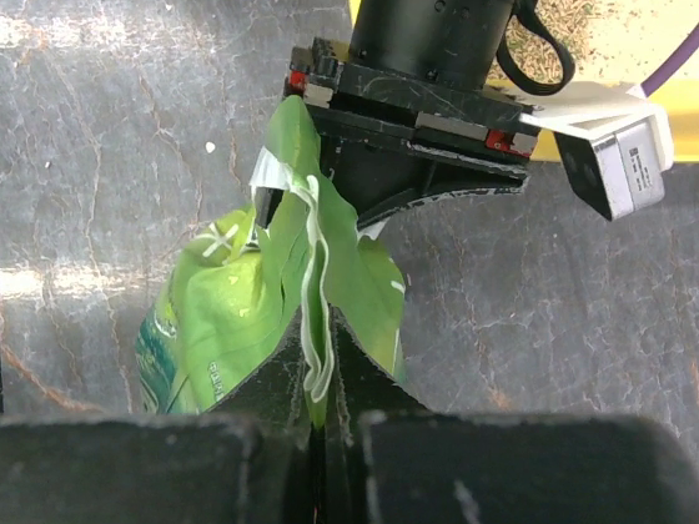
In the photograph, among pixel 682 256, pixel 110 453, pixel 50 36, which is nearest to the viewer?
pixel 110 453

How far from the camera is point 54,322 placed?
1.218 feet

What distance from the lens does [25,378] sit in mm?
372

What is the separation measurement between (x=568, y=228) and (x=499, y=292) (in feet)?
0.241

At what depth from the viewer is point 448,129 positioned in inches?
7.98

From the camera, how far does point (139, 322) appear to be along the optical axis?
380 millimetres

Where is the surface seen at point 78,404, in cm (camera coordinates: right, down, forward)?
(-19.6, 10.3, 38.0)

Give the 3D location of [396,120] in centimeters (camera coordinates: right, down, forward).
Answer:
(1.7, -5.3, 20.0)

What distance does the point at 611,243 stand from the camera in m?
0.431

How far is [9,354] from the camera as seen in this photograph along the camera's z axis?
0.369 metres

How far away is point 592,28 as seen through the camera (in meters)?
0.404

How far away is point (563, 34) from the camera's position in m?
0.395

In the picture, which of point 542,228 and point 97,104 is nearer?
point 97,104

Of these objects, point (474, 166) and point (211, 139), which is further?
point (211, 139)

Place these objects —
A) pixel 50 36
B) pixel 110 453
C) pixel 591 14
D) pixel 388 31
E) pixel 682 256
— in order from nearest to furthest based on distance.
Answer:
1. pixel 110 453
2. pixel 388 31
3. pixel 50 36
4. pixel 591 14
5. pixel 682 256

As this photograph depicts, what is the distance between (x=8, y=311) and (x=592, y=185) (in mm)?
374

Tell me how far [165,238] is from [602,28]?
1.176 feet

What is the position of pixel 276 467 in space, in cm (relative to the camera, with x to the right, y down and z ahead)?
(-0.6, 1.6, 4.1)

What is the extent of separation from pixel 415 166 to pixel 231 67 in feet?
0.708

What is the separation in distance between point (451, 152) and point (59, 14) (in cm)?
30.3

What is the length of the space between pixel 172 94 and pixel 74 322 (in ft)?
0.577

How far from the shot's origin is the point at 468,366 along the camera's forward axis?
423mm

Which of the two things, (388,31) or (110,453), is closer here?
(110,453)
